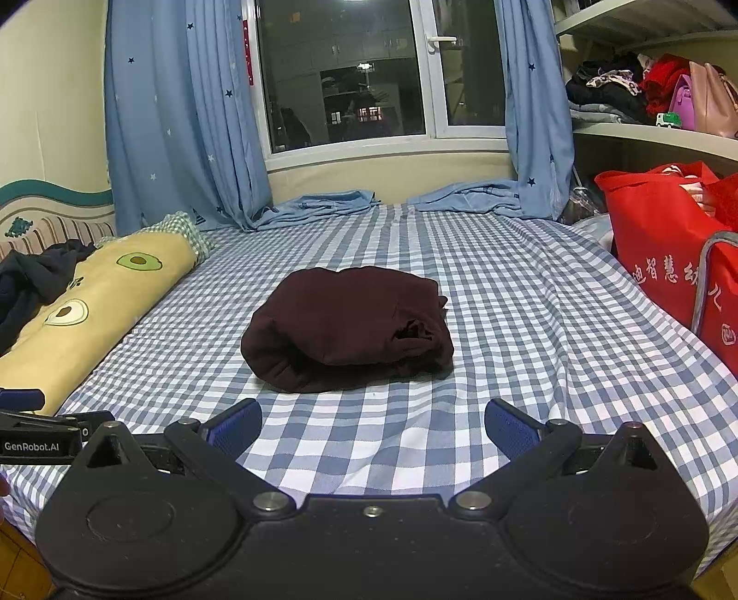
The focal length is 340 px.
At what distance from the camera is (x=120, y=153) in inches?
53.28

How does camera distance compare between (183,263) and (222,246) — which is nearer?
(183,263)

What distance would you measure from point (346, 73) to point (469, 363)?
1574mm

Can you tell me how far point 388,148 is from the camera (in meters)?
1.445

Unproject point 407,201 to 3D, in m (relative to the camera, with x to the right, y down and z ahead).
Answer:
(0.155, -0.530, 1.522)

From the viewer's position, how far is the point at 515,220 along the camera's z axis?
1.105 metres

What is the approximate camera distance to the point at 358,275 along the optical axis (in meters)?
0.684

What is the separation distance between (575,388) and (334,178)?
4.624 ft

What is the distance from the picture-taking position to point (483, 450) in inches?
13.93

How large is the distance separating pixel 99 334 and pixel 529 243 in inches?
45.23

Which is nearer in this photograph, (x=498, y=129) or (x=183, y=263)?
(x=183, y=263)

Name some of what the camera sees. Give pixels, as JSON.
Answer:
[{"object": "red bag", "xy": [669, 258]}]

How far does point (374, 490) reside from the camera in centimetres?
32.2

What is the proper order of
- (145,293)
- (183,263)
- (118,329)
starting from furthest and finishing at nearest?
1. (183,263)
2. (145,293)
3. (118,329)

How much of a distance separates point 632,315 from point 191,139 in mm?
1776

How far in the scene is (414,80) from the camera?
1.380m

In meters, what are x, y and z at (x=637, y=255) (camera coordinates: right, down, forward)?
(0.569, -0.133, 0.579)

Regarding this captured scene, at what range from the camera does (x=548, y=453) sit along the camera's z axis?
71 millimetres
